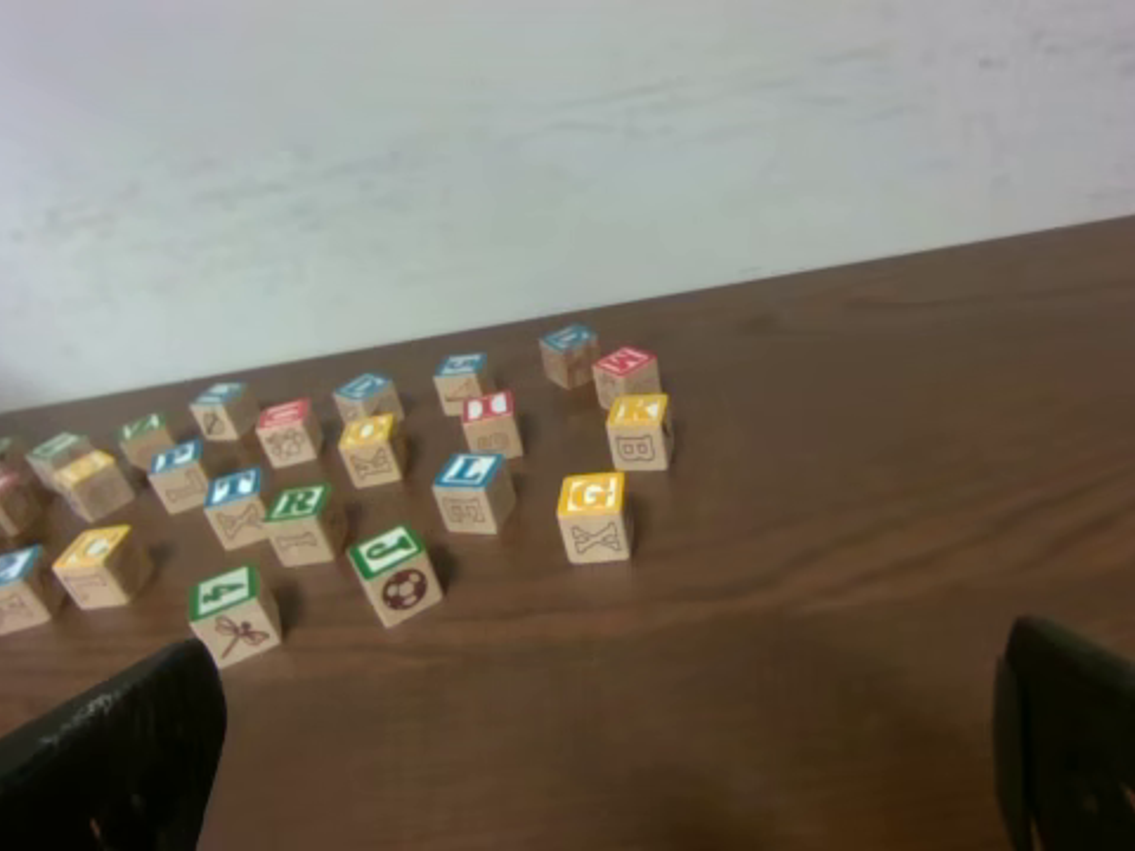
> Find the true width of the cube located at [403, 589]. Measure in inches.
1.2 inches.
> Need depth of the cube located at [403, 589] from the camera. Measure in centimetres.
34.7 centimetres.
